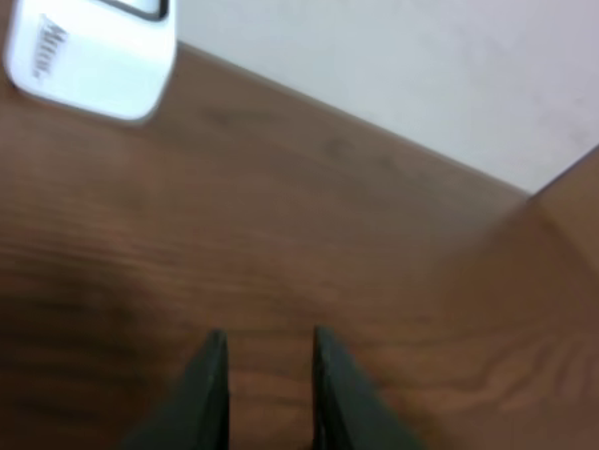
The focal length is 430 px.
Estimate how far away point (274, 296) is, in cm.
26.4
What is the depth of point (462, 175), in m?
0.643
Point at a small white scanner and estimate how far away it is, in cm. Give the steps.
Pixel: (91, 39)
Opposite edges: (7, 46), (176, 46)
Apparent size = 176 - 7 = 169 px
True size ≈ 9.3 cm
Depth = focal length · true size / apparent size = 430 · 9.3 / 169 = 23.7 cm
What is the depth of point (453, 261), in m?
0.428
